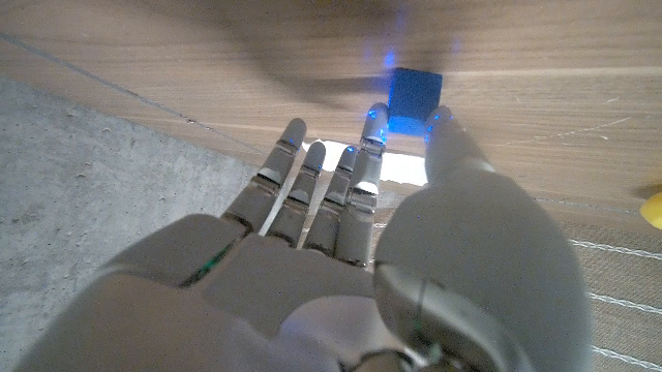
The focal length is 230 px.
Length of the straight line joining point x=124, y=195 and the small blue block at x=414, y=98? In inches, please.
23.4 inches

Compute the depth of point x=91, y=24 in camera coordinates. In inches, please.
5.9 inches

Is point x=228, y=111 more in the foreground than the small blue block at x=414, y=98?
Nope

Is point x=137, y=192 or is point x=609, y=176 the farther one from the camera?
Point x=137, y=192

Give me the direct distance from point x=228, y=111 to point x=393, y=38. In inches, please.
8.6 inches

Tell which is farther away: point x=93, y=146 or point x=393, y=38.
Point x=93, y=146

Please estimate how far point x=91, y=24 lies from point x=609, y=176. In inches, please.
17.2 inches

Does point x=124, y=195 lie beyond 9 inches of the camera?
Yep

